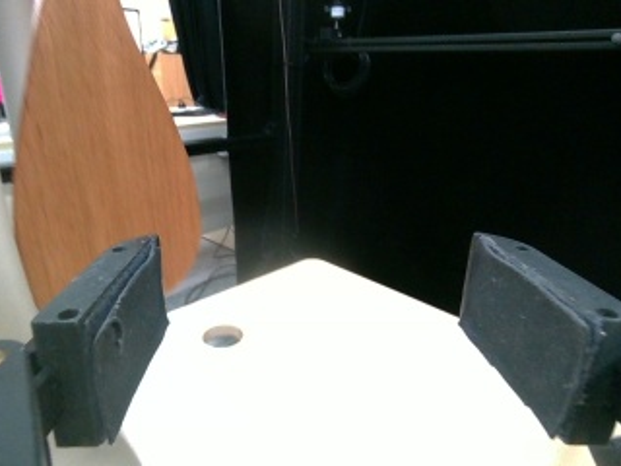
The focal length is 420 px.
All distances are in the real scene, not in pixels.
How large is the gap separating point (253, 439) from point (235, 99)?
111.9 centimetres

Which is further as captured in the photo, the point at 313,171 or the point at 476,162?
the point at 313,171

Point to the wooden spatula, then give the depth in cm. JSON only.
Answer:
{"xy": [103, 146], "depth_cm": 14.2}

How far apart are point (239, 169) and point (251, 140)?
10.2 centimetres

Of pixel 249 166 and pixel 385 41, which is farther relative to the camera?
pixel 249 166

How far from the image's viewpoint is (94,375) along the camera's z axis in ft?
0.205

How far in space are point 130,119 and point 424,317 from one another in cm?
47.8

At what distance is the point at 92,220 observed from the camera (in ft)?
0.473

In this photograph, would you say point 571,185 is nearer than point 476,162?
Yes

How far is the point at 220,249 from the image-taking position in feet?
6.914

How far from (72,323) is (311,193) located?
145.9cm

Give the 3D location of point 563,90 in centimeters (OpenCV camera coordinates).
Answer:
(56.2, -31.9, 98.6)

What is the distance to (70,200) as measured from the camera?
139 mm

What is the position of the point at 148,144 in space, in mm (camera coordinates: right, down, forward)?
(-62, -34, 154)

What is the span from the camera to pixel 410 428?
1.237ft

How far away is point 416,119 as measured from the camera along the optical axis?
124.5 cm

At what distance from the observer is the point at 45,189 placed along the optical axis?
0.436 feet

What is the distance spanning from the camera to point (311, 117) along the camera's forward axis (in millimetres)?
1420
